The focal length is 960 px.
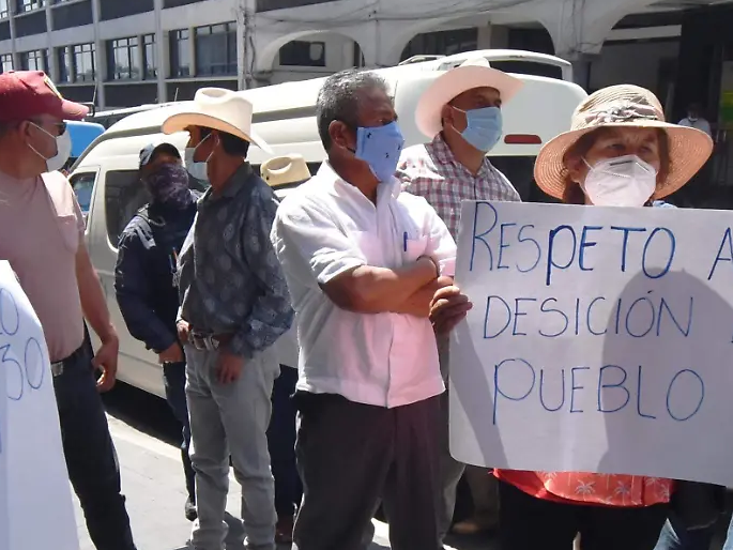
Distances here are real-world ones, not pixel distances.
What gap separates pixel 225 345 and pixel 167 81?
30498mm

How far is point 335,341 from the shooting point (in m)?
2.93

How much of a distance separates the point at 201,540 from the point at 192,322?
94 centimetres

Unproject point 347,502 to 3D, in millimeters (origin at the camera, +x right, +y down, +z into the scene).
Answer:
(-64, 729, 3012)

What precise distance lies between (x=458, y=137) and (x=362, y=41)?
20501 millimetres

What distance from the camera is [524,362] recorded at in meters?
2.56

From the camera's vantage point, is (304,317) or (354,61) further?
(354,61)

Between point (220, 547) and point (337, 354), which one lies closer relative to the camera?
point (337, 354)

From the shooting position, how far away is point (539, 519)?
2546 mm

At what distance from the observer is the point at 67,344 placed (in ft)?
10.7

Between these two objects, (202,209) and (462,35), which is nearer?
(202,209)

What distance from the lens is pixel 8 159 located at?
3.27m

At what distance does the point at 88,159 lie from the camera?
7.24 meters

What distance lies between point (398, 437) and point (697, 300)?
103cm

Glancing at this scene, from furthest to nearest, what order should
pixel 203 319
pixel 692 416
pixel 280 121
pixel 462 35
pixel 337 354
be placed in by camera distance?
1. pixel 462 35
2. pixel 280 121
3. pixel 203 319
4. pixel 337 354
5. pixel 692 416

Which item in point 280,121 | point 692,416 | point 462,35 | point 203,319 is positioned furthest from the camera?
point 462,35

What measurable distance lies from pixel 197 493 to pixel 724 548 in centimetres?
207

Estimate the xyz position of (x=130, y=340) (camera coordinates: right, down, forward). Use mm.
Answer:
(-1688, 479, 6784)

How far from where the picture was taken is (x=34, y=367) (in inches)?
86.3

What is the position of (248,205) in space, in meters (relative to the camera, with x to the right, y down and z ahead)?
(-0.47, -0.26, 3.84)

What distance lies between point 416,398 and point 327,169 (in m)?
0.76

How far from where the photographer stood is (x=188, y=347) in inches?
158

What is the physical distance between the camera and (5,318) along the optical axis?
213cm
